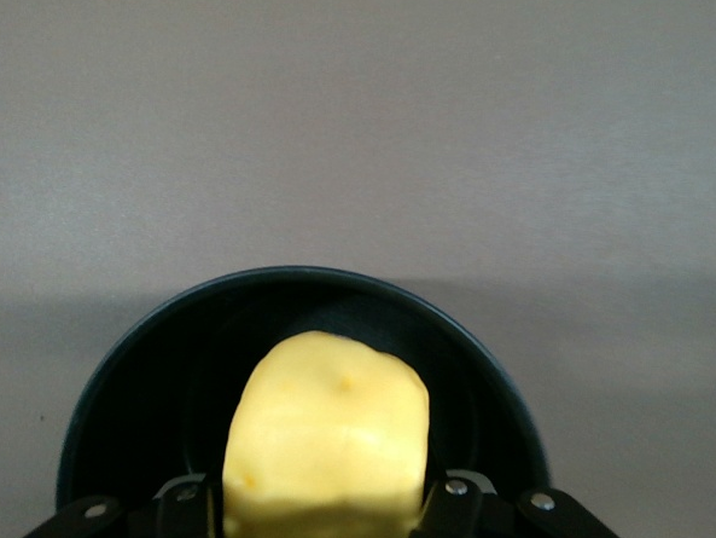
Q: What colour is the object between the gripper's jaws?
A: The object between the jaws is yellow.
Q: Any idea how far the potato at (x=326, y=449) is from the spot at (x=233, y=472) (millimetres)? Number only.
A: 25
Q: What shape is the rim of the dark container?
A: Round, like a circle
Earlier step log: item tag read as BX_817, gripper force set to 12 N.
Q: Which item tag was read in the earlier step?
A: BX_817
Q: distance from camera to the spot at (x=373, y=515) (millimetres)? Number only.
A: 115
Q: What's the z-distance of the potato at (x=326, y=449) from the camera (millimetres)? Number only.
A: 116
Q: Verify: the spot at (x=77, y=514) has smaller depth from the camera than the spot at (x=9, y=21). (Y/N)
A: Y
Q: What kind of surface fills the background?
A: A plain, smooth grey surface
